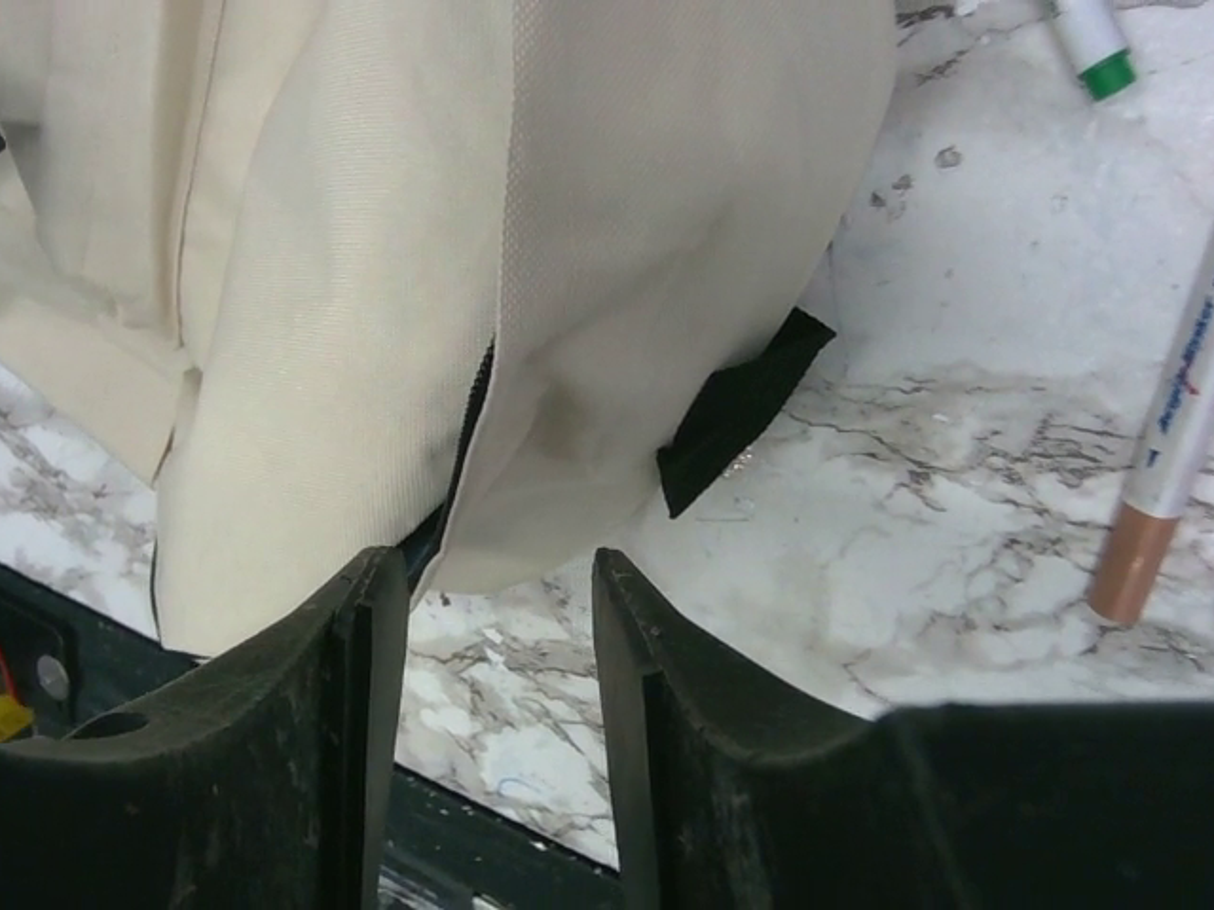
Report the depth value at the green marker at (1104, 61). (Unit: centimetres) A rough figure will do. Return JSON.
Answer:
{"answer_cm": 19}
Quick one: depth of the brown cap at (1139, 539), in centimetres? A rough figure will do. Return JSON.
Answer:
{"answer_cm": 21}
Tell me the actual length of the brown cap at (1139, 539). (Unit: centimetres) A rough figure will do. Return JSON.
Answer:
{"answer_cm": 3}
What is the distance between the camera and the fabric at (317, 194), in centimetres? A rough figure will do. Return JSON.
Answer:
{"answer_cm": 19}
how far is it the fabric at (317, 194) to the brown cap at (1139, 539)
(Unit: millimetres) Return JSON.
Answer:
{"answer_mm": 219}
